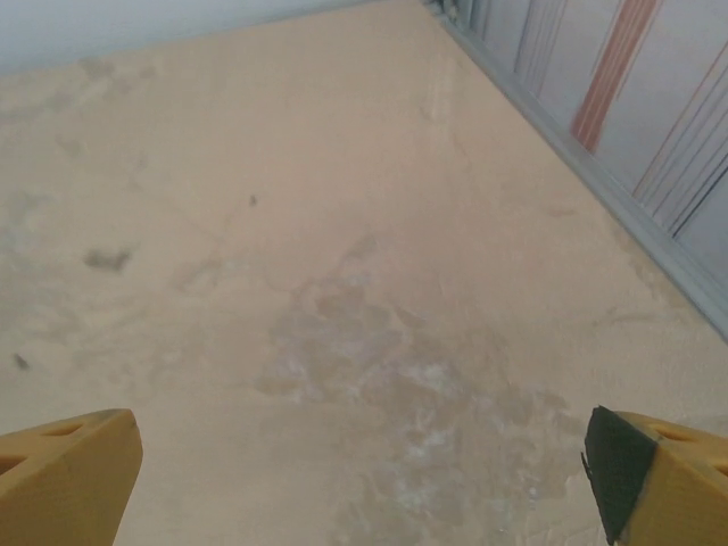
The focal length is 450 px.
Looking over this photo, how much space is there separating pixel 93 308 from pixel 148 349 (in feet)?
0.160

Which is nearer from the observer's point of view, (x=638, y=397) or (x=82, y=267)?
(x=638, y=397)

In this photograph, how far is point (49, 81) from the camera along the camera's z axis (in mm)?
411

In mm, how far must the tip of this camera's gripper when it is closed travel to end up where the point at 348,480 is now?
124

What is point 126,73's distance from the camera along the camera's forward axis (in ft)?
1.355

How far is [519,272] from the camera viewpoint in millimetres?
264

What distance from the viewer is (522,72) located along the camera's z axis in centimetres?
44.7

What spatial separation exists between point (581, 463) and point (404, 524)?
8.5 cm

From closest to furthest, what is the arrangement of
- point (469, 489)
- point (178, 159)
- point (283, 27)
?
point (469, 489) → point (178, 159) → point (283, 27)

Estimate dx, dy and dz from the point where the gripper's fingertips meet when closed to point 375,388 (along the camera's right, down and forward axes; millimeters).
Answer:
(7, 26, 133)

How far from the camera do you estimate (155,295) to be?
266 millimetres

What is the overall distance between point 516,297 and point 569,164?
0.432ft

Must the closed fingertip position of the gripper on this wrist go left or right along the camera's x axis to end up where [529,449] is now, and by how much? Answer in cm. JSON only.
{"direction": "right", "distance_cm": 7.7}

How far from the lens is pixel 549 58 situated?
40.6 centimetres

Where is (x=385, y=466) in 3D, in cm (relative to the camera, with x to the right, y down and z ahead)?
(1.1, 9.0, 20.4)

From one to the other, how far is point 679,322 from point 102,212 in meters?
0.365

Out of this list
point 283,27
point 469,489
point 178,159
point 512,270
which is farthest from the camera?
point 283,27

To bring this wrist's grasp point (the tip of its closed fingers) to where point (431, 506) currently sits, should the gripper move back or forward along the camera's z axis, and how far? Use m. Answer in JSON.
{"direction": "forward", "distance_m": 0.100}

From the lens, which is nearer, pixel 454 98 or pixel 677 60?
pixel 677 60

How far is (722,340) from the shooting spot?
0.770ft

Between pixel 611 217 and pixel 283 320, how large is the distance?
217 millimetres

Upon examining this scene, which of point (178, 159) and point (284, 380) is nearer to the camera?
point (284, 380)

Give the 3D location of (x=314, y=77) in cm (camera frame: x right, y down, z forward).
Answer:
(-4.1, -17.0, 39.5)

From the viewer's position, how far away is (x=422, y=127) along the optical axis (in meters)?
0.348

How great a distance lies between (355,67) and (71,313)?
0.988 ft

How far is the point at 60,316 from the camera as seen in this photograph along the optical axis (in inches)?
10.23

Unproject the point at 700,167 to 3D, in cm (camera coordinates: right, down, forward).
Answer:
(22.6, -6.9, 29.7)
